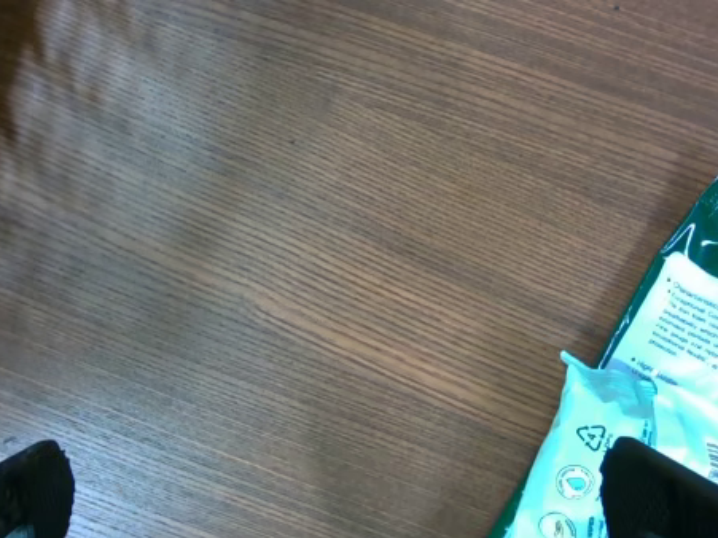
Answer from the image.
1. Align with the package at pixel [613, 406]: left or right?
Should be right.
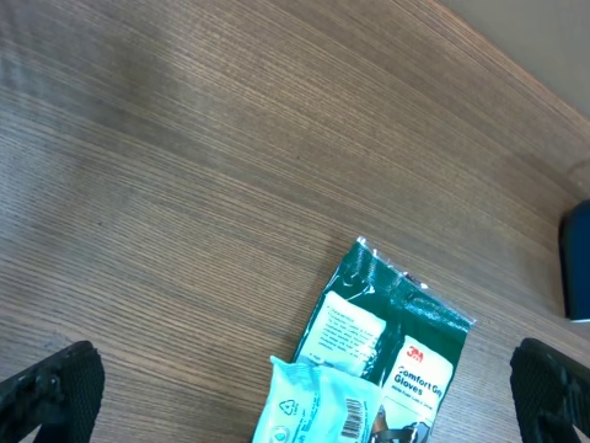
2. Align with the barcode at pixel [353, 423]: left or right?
Should be right.
